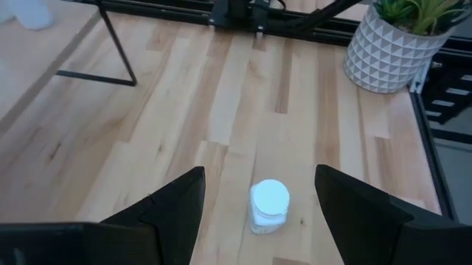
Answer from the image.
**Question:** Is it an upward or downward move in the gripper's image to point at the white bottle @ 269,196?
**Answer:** Down

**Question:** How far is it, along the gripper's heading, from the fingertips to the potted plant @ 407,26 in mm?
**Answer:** About 309 mm

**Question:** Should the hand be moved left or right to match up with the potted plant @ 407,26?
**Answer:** Right

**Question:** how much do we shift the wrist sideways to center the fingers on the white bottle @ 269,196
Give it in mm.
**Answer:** Right by 23 mm

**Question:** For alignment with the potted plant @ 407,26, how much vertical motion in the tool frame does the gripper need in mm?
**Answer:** Up by 89 mm

